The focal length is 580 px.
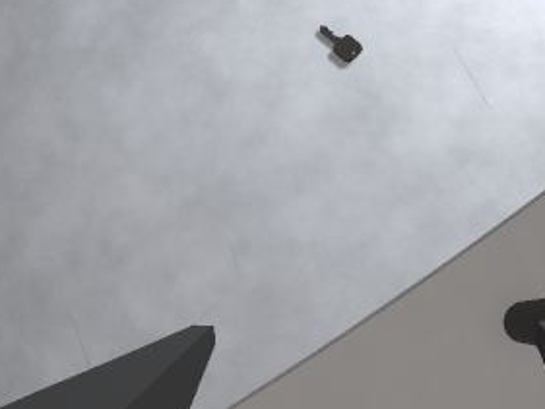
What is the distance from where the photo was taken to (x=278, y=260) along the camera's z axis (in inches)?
15.76

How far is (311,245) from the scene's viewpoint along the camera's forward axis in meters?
0.397

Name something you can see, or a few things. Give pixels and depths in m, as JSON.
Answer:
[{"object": "key", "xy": [342, 45], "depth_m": 0.418}]

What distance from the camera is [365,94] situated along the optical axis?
41.0cm

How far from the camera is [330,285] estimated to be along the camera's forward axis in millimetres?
389

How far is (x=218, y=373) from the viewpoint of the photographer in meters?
0.394
